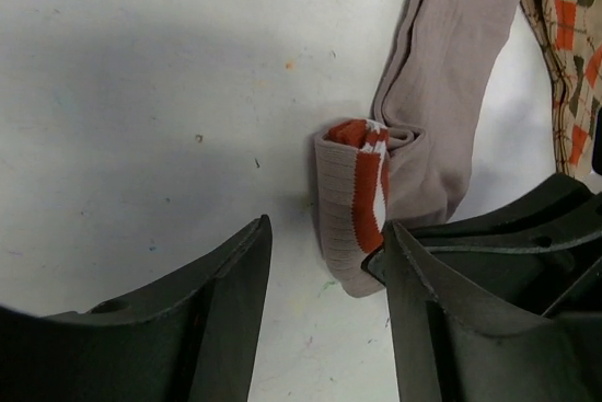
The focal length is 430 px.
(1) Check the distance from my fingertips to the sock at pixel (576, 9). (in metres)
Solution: 0.259
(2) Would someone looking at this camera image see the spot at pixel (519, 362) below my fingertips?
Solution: yes
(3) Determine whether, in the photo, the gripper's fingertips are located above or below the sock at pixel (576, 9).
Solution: below
